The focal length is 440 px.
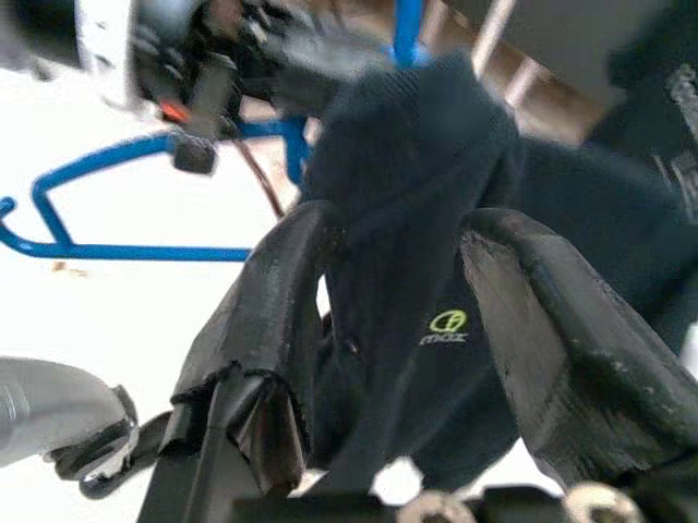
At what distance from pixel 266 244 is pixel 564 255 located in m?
0.049

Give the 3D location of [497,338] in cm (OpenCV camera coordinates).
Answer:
(2.8, 1.6, 8.4)

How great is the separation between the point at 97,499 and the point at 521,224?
884 mm

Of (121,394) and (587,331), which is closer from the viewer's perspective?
(587,331)

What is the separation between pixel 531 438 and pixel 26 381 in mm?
417

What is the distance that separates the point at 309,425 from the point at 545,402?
3.6 centimetres

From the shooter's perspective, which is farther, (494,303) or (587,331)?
(494,303)

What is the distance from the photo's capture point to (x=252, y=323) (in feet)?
0.207

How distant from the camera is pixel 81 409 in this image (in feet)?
1.371

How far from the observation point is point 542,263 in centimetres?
6.9

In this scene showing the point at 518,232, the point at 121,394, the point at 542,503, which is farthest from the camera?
the point at 121,394

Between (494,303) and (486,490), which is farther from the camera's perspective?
(494,303)

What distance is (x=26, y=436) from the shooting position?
35.4cm

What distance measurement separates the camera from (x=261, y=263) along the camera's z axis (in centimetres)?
7.2

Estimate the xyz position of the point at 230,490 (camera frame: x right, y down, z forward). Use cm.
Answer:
(-1.8, 3.4, 6.4)

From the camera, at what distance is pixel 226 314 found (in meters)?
0.065

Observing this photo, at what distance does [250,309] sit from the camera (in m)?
0.065

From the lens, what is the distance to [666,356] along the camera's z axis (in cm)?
6.1

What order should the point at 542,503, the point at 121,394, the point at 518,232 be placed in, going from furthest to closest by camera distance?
the point at 121,394, the point at 518,232, the point at 542,503

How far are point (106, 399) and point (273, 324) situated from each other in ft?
1.585

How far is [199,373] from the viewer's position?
0.063 metres

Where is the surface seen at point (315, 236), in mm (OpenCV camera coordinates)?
(-7, -4, 83)
